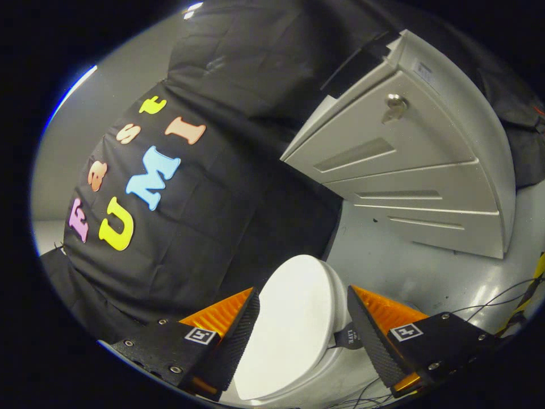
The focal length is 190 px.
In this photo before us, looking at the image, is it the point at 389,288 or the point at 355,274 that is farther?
the point at 355,274

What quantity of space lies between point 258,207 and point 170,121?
936mm

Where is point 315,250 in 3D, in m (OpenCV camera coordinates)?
(0.247, 0.308, 1.041)

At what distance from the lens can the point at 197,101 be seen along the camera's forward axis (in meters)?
1.013

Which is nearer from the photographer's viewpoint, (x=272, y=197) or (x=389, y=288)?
(x=389, y=288)

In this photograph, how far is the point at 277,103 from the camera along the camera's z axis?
2.723 feet

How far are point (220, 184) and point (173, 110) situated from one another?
2.607 feet

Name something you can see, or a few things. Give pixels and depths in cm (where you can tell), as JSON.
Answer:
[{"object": "grey cabinet", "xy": [414, 170]}, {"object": "black cloth wall", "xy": [226, 215], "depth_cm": 98.9}, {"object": "grey floor", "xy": [386, 256], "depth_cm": 56.7}, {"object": "white toilet", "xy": [294, 335]}]

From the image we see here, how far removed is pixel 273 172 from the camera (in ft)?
3.552

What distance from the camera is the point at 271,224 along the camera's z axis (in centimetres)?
102.1

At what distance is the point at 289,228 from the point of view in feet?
3.402

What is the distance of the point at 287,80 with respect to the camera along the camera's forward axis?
2.258 ft

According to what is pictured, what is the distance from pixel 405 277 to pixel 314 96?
0.916m

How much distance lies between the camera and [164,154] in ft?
3.258

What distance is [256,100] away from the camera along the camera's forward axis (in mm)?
875

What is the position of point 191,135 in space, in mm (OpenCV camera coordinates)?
(-530, -500, 1038)

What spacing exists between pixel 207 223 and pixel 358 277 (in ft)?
2.630

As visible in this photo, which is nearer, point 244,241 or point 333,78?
point 333,78
